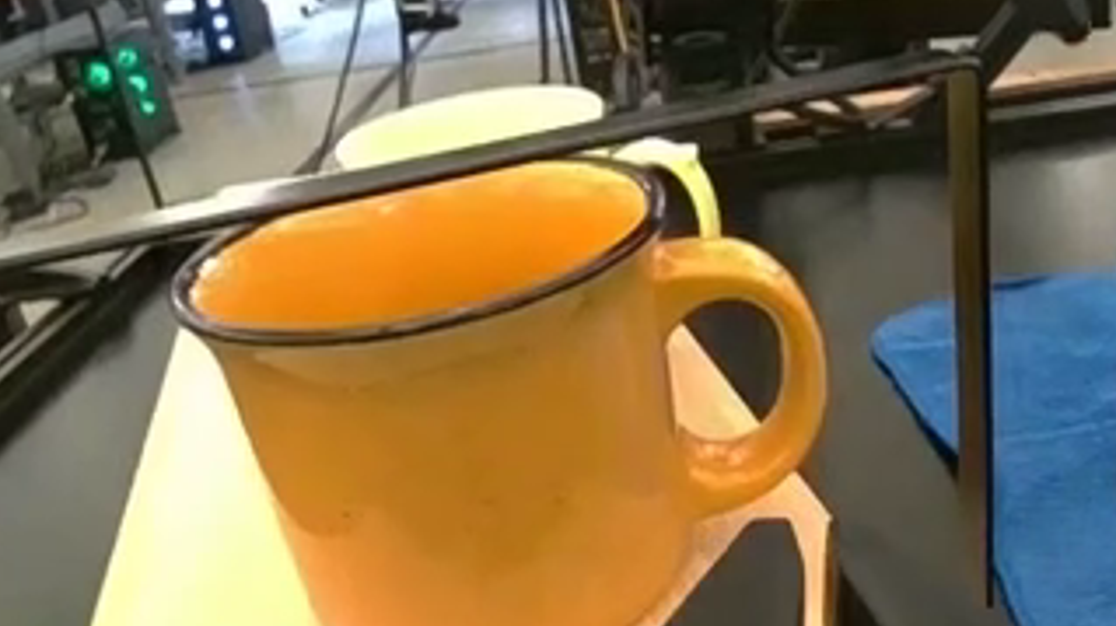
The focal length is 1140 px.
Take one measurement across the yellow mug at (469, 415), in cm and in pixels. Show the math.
True span ≈ 12.2 cm
Edge pixels: (277, 504), (783, 272)
Span in the image = √((783 − 277)² + (504 − 272)²) = 557 px
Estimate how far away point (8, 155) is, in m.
3.549
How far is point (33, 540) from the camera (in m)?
0.434
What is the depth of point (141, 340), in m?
0.597
